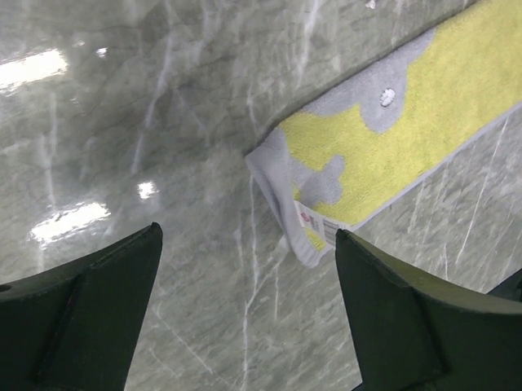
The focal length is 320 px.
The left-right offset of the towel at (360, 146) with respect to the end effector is 84 mm right.
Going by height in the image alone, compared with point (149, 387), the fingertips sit higher.
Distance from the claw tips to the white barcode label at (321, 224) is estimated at 93 mm.
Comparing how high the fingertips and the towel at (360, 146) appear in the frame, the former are lower.
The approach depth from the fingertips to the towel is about 111 mm.
